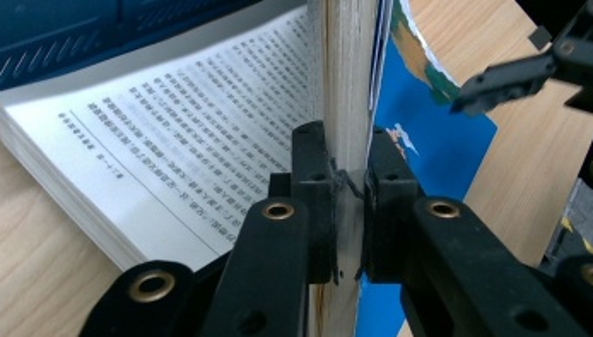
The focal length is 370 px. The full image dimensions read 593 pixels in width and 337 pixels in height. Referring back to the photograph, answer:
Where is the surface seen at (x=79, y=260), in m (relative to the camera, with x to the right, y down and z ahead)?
(-0.096, 0.041, 0.169)

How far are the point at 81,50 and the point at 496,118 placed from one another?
1.047 feet

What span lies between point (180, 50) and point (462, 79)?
243mm

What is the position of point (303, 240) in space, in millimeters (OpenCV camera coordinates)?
(1, 13, 67)

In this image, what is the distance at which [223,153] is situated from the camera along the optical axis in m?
0.20

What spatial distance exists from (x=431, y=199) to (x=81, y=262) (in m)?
0.16

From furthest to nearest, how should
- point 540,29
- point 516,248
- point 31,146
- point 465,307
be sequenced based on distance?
point 540,29 > point 516,248 > point 31,146 > point 465,307

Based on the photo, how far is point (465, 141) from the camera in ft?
0.98

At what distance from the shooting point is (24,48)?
16.0 cm

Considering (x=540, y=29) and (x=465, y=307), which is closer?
(x=465, y=307)

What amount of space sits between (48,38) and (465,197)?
27.4 cm

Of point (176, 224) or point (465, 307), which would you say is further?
point (176, 224)

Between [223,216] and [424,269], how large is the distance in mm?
125

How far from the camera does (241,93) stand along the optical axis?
0.21 meters

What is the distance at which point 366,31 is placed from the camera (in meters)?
0.08

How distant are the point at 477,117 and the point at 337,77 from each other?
0.906 ft

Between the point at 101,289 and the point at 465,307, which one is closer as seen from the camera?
the point at 465,307

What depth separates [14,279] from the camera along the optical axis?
158mm

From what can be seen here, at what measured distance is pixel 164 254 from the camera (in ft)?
0.54

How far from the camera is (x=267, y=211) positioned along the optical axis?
0.250 ft

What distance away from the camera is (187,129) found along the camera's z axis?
0.19 meters

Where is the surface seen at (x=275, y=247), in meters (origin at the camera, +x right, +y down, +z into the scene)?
(-0.004, 0.014, 0.065)

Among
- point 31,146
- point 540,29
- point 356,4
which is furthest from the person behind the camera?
point 540,29
